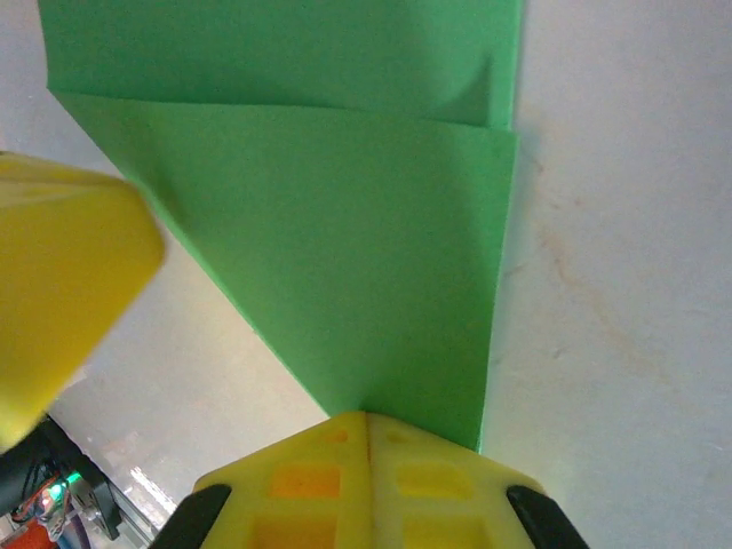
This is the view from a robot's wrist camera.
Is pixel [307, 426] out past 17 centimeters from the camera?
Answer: No.
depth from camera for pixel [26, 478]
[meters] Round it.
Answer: 0.33 meters.
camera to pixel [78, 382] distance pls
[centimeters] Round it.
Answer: 24 centimeters.
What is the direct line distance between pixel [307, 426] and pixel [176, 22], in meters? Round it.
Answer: 0.09 meters.
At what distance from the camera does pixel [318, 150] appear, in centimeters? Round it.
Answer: 7 centimeters.
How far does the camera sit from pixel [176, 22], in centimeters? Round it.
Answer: 8 centimeters.
